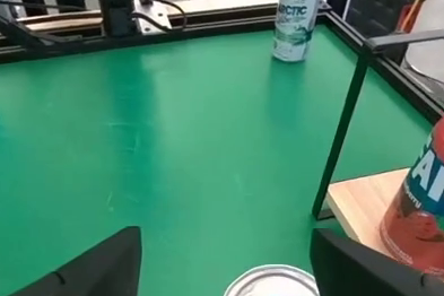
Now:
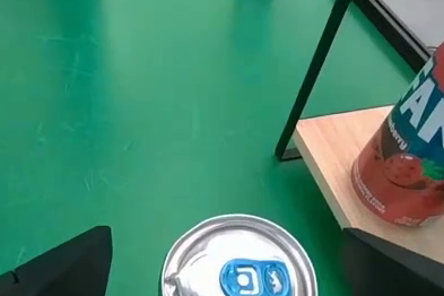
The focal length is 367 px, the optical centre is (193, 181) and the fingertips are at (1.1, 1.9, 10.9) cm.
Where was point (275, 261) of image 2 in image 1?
out of view
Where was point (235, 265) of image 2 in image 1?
out of view
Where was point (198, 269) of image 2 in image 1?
out of view
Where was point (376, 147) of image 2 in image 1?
[397, 206]
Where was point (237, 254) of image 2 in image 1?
[276, 294]
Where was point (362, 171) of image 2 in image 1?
[388, 227]
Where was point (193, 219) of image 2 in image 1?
[240, 269]
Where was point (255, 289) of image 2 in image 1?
out of view
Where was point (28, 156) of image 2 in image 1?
[101, 223]
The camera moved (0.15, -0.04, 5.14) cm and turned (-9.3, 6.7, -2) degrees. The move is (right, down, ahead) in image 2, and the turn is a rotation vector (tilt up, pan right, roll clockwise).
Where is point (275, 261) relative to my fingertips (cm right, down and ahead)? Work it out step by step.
Match in image 1: out of view, so can't triangulate
Depth: about 12.8 cm
Right of the camera = (x - centre x) * depth / focal length = (275 - 193) * 12.8 / 367 = 2.9 cm
Down from the camera = (y - centre y) * depth / focal length = (261 - 181) * 12.8 / 367 = 2.8 cm
Offset = (right, down, depth) - fingertips = (2.9, 2.8, 12.8) - (1.1, 1.9, 10.9) = (1.8, 0.9, 1.9) cm
Between the fingers? maybe
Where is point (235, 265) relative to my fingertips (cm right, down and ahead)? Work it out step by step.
Match in image 1: out of view, so can't triangulate
Depth: about 12.4 cm
Right of the camera = (x - centre x) * depth / focal length = (235 - 193) * 12.4 / 367 = 1.4 cm
Down from the camera = (y - centre y) * depth / focal length = (265 - 181) * 12.4 / 367 = 2.8 cm
Offset = (right, down, depth) - fingertips = (1.4, 2.8, 12.4) - (1.1, 1.9, 10.9) = (0.3, 0.9, 1.5) cm
Between the fingers? maybe
